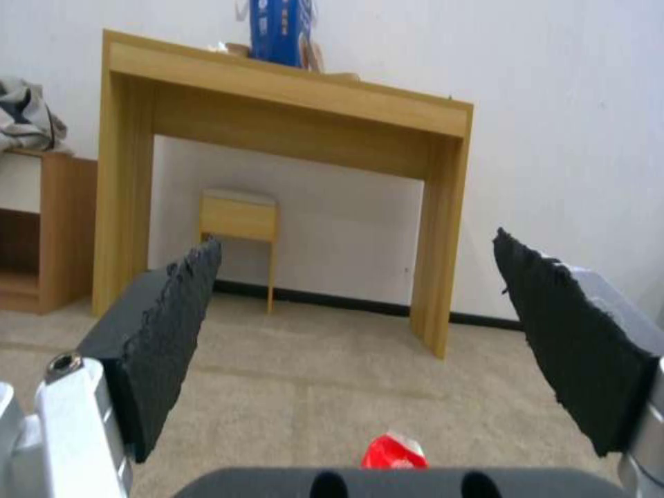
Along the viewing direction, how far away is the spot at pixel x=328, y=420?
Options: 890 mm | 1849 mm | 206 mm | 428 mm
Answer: 890 mm
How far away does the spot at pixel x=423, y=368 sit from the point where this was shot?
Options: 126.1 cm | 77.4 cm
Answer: 126.1 cm
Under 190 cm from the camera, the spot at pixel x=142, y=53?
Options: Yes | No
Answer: Yes
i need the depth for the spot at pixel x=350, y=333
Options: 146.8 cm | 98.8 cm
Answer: 146.8 cm
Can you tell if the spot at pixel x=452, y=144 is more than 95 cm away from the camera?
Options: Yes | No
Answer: Yes
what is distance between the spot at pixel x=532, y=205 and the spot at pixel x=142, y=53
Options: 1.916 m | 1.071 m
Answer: 1.916 m
